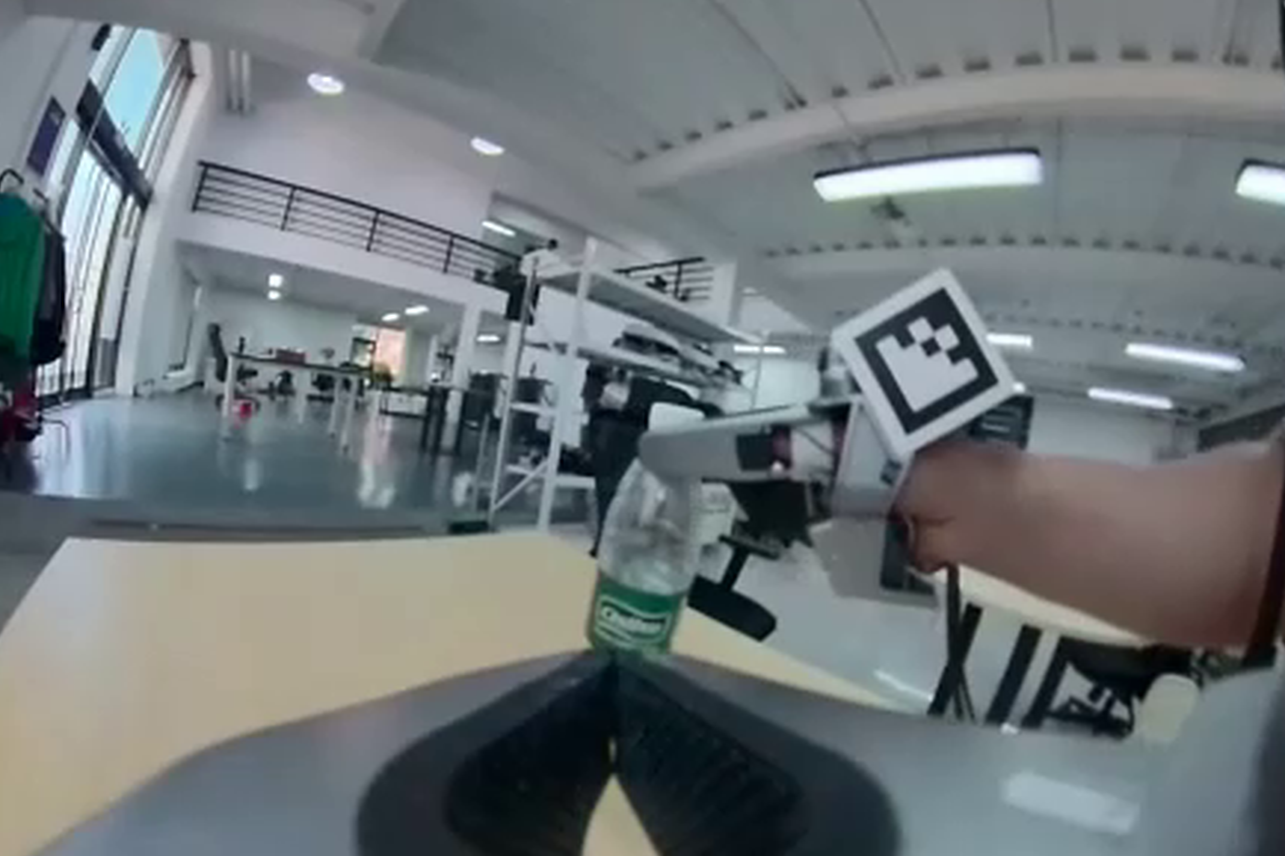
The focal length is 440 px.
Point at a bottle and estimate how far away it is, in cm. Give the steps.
Pixel: (646, 576)
Endpoints: (600, 551), (694, 564)
Size in pixels = sqrt((694 - 600)^2 + (564 - 551)^2) = 95 px
True size ≈ 5.8 cm
Distance from the camera = focal length * true size / size in pixels = 440 * 5.8 / 95 = 26.9 cm
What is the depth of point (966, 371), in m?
0.170
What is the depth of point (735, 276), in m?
3.766
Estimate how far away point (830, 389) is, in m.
0.220
